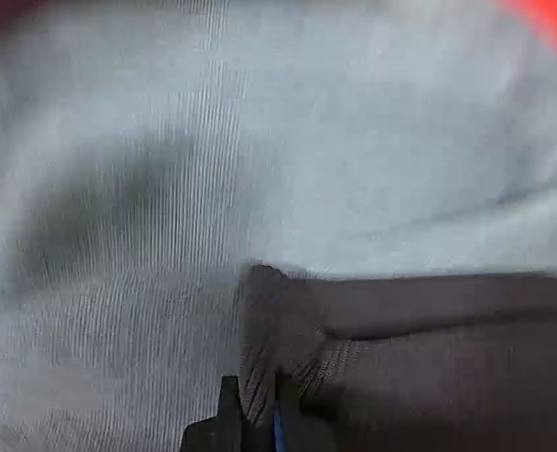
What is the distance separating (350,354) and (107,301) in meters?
0.080

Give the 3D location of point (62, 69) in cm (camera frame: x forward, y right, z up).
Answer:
(12.8, -7.8, 6.1)

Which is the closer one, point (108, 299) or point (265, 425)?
point (265, 425)

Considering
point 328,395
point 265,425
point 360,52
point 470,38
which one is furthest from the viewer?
point 470,38

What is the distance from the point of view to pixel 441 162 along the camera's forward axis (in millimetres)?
144

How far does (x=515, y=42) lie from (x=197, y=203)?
196 mm

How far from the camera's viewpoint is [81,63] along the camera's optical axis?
12.8 centimetres

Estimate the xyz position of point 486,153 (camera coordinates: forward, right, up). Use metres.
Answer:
(0.149, 0.084, 0.032)

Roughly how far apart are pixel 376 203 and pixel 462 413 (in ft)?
0.268

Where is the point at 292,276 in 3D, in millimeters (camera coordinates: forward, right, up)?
(130, 5, -16)

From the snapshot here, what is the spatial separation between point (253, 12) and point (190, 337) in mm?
116

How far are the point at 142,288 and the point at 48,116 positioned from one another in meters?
0.074

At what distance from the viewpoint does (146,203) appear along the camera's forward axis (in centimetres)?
13.2

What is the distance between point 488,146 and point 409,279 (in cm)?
6.9

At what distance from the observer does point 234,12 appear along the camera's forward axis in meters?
0.136

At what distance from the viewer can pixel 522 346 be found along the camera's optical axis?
13.9 cm

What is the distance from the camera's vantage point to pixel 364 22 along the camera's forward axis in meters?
0.147

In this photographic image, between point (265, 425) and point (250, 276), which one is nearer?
point (265, 425)

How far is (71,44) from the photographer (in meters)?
0.127

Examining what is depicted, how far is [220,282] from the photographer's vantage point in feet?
0.413

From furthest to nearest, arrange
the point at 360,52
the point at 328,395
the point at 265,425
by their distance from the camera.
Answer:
the point at 360,52 > the point at 328,395 > the point at 265,425

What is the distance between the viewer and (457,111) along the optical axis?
0.490 ft

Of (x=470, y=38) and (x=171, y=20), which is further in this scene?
(x=470, y=38)
